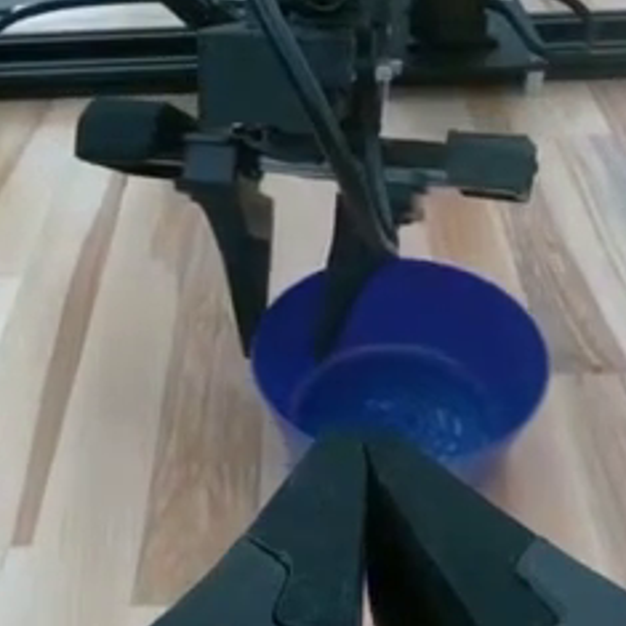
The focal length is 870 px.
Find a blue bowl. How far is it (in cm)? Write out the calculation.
Position in the image: (435, 371)
Opposite edges: (254, 347), (548, 383)
Span in pixels = √((548 − 254)² + (383 − 347)²) = 296 px
Physical span ≈ 11.5 cm
Distance = focal length × physical span ÷ span in pixels = 870 × 11.5 ÷ 296 = 33.8 cm
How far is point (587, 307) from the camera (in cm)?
43.3
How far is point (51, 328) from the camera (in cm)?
43.9
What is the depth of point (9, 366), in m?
0.420
